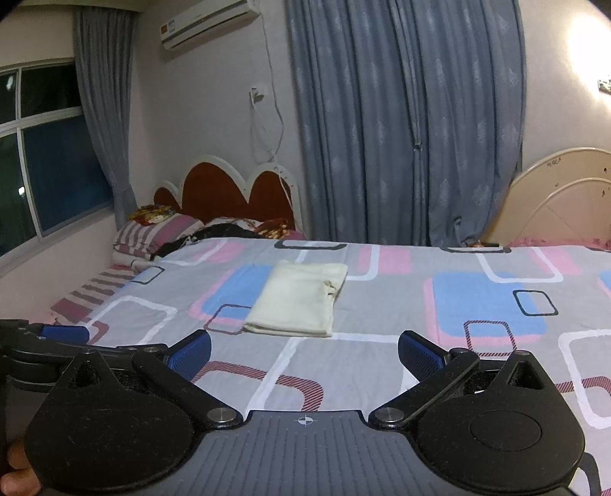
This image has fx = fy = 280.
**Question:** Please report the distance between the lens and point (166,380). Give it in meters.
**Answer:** Close to 0.070 meters.

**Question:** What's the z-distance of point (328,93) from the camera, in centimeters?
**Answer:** Approximately 142.2 centimeters.

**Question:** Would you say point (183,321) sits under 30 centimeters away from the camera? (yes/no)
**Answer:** No

